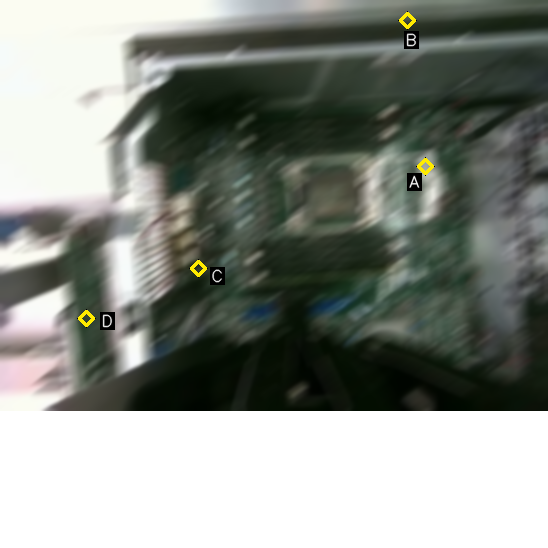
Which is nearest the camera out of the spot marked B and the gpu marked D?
spot marked B
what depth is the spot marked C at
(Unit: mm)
353
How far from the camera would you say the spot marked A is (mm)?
307
